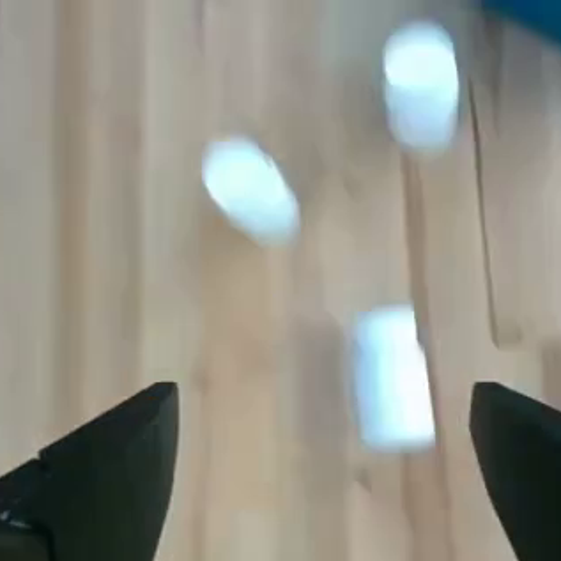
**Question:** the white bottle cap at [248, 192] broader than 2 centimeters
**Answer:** yes

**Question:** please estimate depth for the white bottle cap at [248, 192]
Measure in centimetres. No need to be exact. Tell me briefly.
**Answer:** The camera is separated from the white bottle cap at [248, 192] by 31 centimeters.

